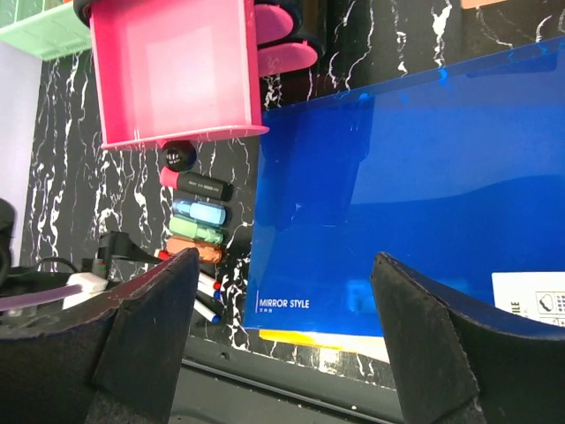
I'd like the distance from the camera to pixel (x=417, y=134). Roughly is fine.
33 centimetres
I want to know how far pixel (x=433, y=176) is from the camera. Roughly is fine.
31 centimetres
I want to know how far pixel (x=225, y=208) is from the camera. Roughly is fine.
43 centimetres
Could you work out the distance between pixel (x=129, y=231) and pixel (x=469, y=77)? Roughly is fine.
47 centimetres
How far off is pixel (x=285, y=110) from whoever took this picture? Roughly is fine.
40 centimetres
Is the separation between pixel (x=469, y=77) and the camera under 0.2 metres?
no
